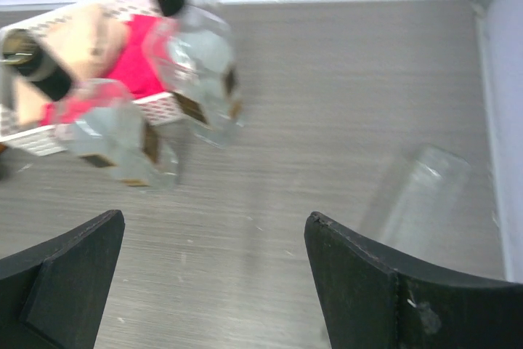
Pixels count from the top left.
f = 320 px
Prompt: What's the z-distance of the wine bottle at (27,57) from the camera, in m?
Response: 0.207 m

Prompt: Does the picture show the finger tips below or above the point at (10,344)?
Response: above

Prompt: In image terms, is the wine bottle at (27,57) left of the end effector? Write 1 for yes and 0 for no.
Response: 1

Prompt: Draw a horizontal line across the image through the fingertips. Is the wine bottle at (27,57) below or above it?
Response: above

